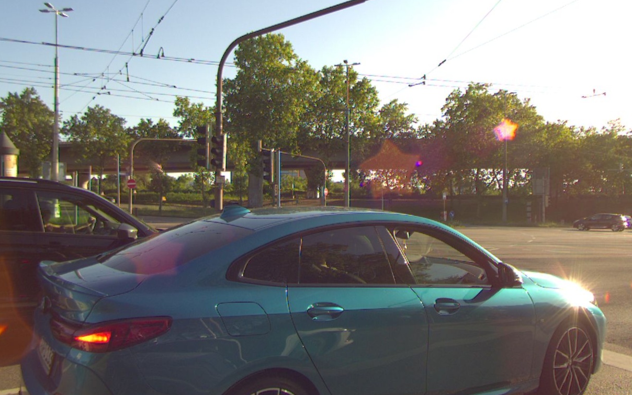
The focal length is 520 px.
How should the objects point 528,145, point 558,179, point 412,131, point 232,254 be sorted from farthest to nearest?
point 412,131
point 558,179
point 528,145
point 232,254

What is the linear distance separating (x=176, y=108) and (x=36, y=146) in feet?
97.0

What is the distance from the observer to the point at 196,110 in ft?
172

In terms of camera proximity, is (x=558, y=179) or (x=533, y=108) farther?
(x=533, y=108)

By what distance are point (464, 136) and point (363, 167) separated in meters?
15.5

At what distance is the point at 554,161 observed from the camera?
66477 mm

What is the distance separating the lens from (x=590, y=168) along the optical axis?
66179mm

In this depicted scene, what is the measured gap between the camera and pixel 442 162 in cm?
7208

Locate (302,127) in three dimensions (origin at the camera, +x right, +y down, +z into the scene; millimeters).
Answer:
(-1524, -7337, 56207)

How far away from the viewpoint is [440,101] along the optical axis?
76.1 m

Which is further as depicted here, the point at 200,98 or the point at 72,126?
the point at 72,126

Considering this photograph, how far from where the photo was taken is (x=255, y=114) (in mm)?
48430

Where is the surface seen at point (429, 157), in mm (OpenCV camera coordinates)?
(16066, -5479, 73734)

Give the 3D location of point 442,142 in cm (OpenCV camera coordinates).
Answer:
(1807, -758, 7409)

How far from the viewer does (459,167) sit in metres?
68.9

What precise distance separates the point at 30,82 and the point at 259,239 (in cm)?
7682

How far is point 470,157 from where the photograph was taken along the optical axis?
68439 mm

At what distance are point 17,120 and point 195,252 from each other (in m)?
74.7

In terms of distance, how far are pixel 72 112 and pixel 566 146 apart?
229ft

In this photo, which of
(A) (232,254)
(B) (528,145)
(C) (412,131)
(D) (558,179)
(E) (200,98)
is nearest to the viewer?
(A) (232,254)

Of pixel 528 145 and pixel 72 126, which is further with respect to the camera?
pixel 72 126

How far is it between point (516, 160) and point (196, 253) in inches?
2712

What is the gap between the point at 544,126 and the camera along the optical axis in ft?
232
